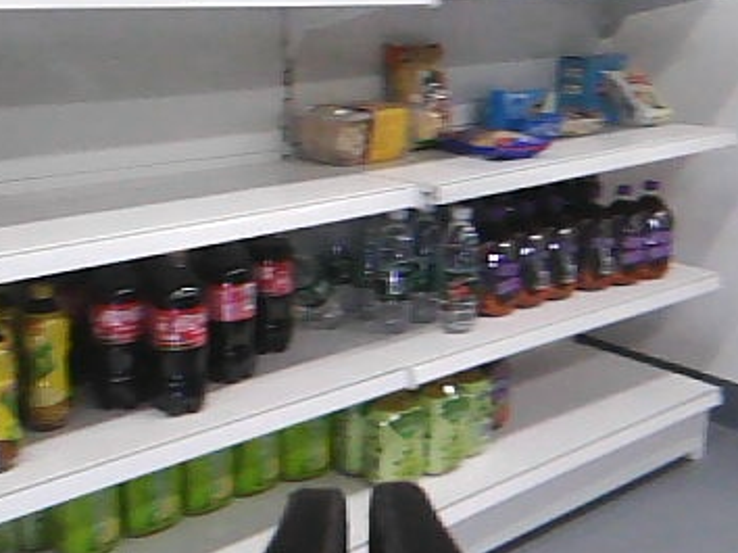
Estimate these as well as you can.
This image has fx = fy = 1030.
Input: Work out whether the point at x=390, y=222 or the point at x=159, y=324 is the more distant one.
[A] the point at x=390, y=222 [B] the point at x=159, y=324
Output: [A] the point at x=390, y=222
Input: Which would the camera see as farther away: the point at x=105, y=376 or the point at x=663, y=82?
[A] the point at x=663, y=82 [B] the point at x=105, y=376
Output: [A] the point at x=663, y=82
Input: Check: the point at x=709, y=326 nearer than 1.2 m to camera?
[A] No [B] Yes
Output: [A] No
